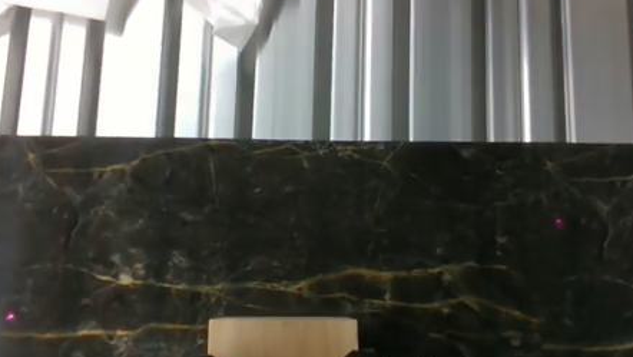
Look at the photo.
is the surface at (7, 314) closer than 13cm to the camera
no
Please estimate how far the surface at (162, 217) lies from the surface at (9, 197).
about 7.7cm
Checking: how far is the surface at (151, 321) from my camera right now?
about 30.6cm
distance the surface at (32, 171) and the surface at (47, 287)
about 5.9cm
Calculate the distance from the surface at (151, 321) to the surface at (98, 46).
about 14.4cm
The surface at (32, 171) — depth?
about 31.9cm
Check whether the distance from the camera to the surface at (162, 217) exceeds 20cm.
yes
